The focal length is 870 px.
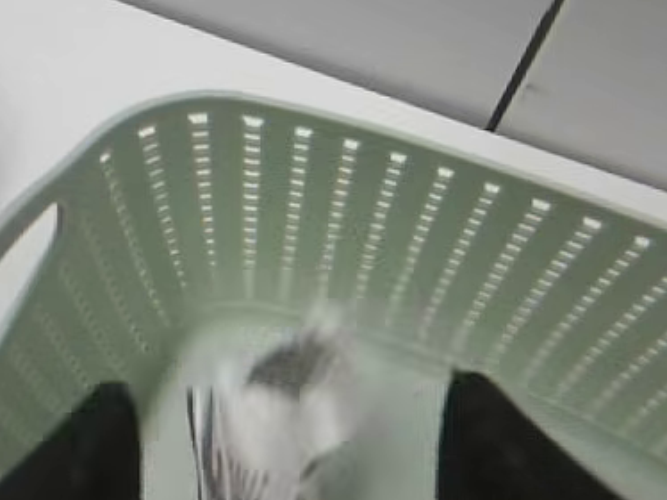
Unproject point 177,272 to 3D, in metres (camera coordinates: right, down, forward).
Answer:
(-0.040, 0.006, 0.222)

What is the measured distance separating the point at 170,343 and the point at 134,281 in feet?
0.098

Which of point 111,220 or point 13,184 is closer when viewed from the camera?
point 111,220

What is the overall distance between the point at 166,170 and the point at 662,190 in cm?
18.0

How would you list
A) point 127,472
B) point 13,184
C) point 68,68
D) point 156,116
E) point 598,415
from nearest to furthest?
point 127,472, point 156,116, point 598,415, point 13,184, point 68,68

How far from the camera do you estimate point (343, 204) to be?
0.205 metres

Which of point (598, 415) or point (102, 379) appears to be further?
point (598, 415)

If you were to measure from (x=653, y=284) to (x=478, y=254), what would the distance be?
0.038 m

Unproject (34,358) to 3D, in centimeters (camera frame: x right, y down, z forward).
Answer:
(-6.2, 2.2, 18.0)

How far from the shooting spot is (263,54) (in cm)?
31.8

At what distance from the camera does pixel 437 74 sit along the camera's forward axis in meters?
0.304

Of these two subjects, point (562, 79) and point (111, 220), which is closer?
point (111, 220)

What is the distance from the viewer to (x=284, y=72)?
307mm

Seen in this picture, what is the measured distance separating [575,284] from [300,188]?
66 millimetres

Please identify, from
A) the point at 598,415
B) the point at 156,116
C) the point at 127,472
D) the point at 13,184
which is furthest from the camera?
the point at 13,184

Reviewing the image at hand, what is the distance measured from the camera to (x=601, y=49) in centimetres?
26.2

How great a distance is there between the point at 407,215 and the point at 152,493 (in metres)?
0.097

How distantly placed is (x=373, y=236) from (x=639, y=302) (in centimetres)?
6.1

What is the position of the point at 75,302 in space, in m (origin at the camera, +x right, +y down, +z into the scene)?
(-0.057, 0.012, 0.192)

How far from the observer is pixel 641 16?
247 millimetres

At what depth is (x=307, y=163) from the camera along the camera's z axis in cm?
19.8

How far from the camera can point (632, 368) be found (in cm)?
21.4

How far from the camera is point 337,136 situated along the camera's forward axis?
0.190 metres
